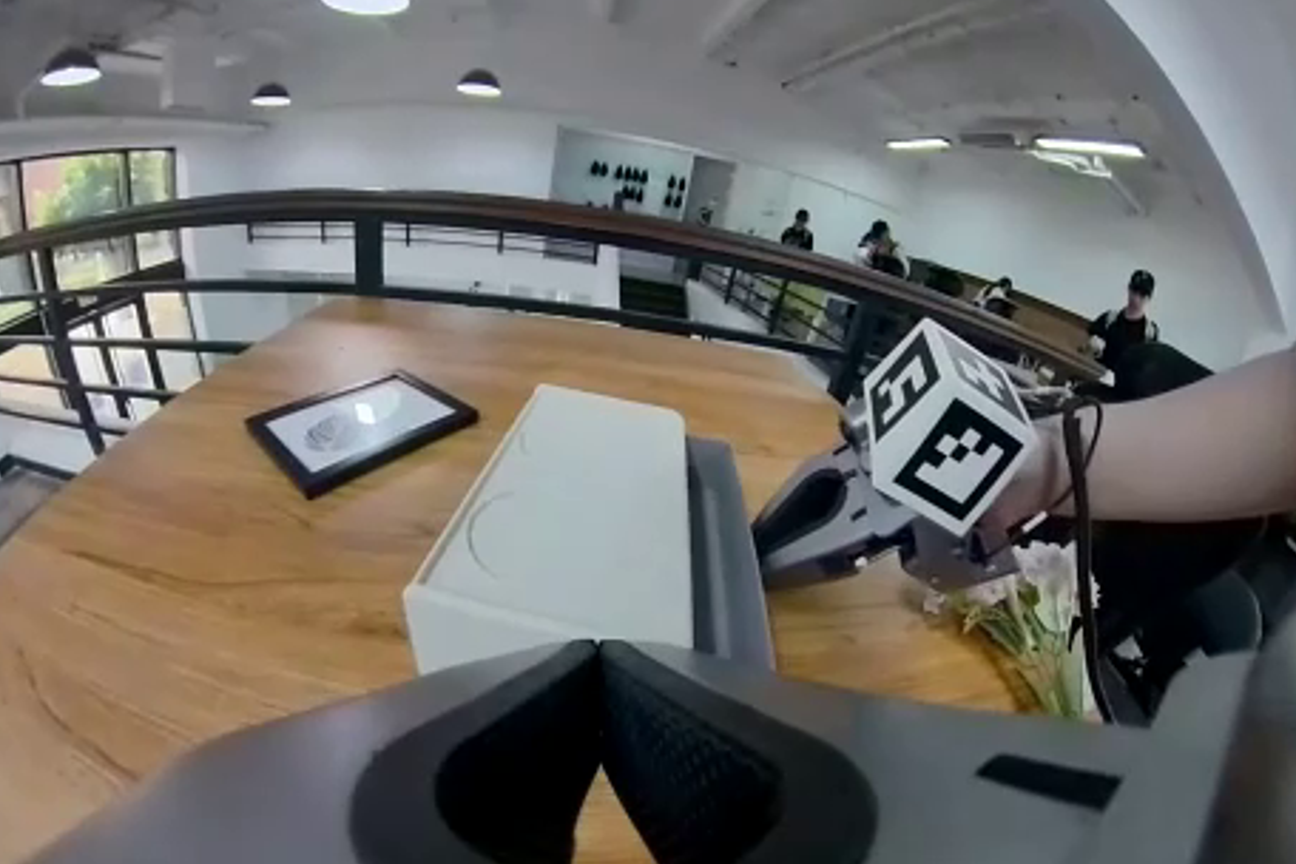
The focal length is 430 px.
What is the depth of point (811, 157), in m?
5.16
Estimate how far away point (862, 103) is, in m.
4.50
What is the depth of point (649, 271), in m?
6.25
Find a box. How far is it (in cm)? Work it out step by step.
Location: (552, 532)
Edges: (443, 530), (690, 518)
Apparent size = sqrt((690 - 443)^2 + (530 - 518)^2) = 247 px
True size: about 15.1 cm
Distance from the camera = focal length * true size / apparent size = 430 * 15.1 / 247 = 26.3 cm
